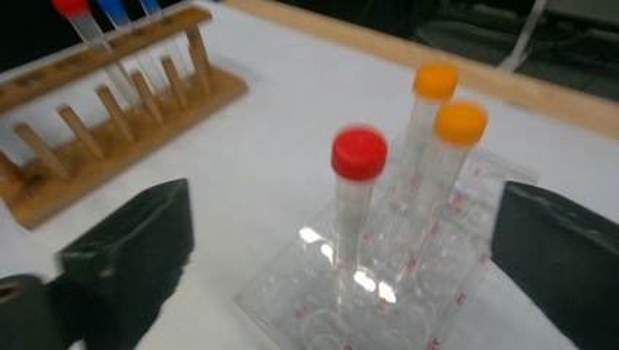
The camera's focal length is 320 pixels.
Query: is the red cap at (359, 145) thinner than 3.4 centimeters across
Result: yes
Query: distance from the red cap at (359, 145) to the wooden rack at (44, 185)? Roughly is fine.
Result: around 29 centimeters
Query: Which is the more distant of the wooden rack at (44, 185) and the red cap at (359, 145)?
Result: the wooden rack
